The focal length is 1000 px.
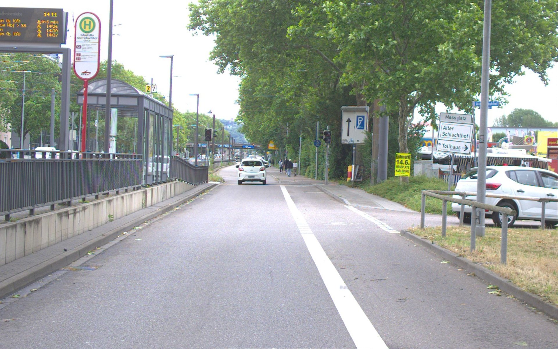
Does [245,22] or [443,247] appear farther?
[245,22]

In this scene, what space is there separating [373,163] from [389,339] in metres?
46.3

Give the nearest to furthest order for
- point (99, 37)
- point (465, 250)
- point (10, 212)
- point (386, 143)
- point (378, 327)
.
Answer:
point (378, 327), point (10, 212), point (465, 250), point (99, 37), point (386, 143)

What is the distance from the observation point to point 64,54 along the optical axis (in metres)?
17.6

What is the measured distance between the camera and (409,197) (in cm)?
3551

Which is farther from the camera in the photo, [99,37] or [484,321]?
[99,37]

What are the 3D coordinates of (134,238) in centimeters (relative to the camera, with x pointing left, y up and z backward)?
(271, -127, -1892)

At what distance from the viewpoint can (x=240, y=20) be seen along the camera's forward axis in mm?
52543

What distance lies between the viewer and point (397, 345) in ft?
27.0

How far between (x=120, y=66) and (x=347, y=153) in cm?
4298

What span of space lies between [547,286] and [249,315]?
376cm

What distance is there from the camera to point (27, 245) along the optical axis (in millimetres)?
13420

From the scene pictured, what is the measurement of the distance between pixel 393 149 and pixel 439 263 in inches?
1285

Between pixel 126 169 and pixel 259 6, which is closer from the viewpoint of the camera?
pixel 126 169

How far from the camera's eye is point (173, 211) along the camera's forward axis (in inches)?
1092

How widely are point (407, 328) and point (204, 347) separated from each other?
2072 mm

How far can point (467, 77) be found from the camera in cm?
3565

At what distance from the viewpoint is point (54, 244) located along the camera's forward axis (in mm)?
15154

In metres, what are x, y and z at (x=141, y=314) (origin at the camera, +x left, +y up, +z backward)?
(1.32, -1.39, -9.74)

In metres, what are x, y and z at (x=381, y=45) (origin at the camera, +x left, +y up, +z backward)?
(-3.74, 4.48, -35.77)

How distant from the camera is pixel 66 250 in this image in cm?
1497

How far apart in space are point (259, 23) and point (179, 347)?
1812 inches

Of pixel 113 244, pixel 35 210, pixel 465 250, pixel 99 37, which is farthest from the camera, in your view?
pixel 99 37
